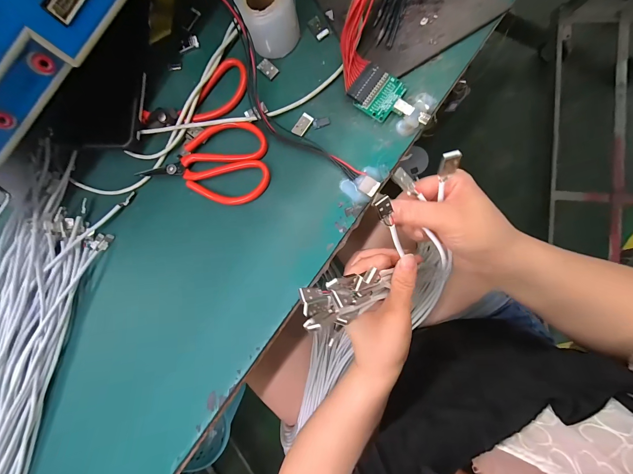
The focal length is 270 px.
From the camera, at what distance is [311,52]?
25.2 cm

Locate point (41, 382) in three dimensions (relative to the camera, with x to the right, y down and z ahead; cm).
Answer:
(-26.3, 13.9, 25.7)

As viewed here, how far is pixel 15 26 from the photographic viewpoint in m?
0.17

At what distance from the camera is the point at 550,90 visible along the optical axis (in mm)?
859

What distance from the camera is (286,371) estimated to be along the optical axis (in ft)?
1.44

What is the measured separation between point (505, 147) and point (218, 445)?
1.37m

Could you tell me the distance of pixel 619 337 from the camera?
21.8cm

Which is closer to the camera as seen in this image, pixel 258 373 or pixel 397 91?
pixel 397 91

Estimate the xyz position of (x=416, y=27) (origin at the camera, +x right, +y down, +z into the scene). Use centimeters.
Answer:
(8.7, -18.3, 23.4)

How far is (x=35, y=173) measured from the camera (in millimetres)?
265

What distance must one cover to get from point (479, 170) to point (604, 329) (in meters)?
0.78

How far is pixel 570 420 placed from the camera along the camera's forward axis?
15.9 centimetres

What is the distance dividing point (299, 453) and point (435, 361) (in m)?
0.17

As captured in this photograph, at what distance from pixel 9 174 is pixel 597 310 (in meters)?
0.52

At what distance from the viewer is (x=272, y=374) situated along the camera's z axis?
1.450ft

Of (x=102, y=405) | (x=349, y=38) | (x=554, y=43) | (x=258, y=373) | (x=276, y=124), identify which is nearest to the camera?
(x=349, y=38)

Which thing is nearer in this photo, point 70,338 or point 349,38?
point 349,38

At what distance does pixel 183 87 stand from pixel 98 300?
230 millimetres

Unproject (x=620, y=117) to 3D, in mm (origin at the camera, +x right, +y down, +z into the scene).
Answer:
(936, -368, 828)

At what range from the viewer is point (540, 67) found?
2.827 feet

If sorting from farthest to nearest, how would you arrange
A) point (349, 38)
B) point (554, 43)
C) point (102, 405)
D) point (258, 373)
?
1. point (554, 43)
2. point (258, 373)
3. point (102, 405)
4. point (349, 38)

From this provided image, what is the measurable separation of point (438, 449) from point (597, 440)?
8.7cm
